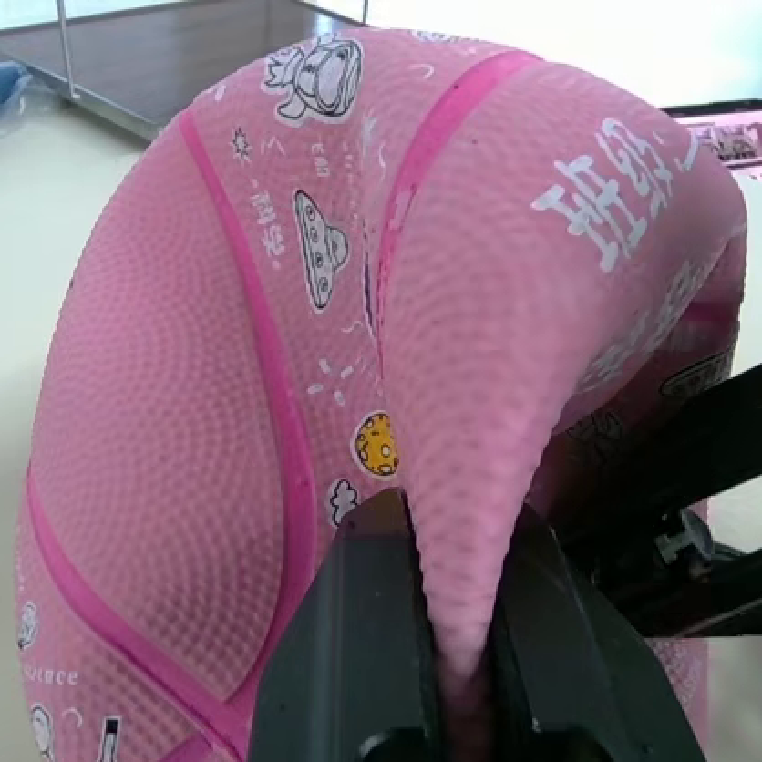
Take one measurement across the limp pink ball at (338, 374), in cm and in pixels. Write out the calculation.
Real size ≈ 12.2 cm
Opposite edges: (33, 727), (596, 77)
Size in the image = √((596 − 33)² + (727 − 77)²) = 860 px
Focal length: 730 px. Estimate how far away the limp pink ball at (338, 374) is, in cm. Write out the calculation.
Depth = focal length × real size ÷ size in the image = 730 × 12.2 ÷ 860 = 10.4 cm
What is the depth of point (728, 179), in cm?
10.5
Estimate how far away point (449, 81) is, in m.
0.086
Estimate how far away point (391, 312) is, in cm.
7.4
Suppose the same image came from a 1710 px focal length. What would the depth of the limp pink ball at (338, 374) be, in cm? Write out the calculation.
Depth = focal length × real size ÷ size in the image = 1710 × 12.2 ÷ 860 = 24.3 cm
